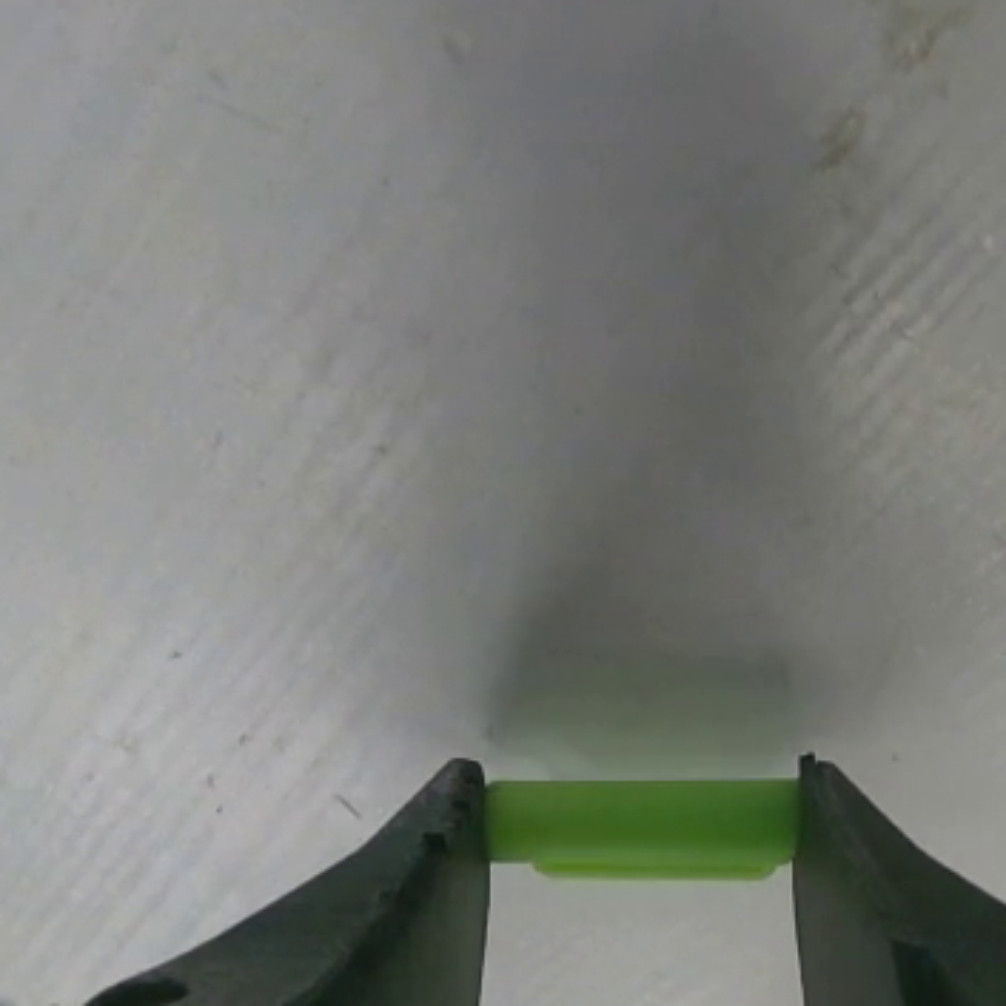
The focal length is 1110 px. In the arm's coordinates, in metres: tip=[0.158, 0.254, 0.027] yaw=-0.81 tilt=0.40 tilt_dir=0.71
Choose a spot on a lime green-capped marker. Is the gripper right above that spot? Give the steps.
Lime green-capped marker: at (705, 830)
Where the gripper would land: (646, 783)
Error right in the picture ≈ 0.007 m
Error up in the picture ≈ 0.004 m
Picture right, in the arm's axes = (cos(yaw), sin(yaw)) = (cos(-0.81), sin(-0.81)) = (0.689, -0.724)
Picture up, in the arm's axes = (-sin(yaw), cos(yaw)) = (0.724, 0.689)
Move = error right * picture right + error up * picture up = 0.007 * (0.689, -0.724) + 0.004 * (0.724, 0.689) = (0.008, -0.002) m
Target = tip + move = (0.158, 0.254) + (0.008, -0.002) = (0.166, 0.252) m
Length of the move = sqrt(0.008^2 + (-0.002)^2) = 0.008 m
Lined up (within 0.02 m)? 0.008 < 0.02, so yes
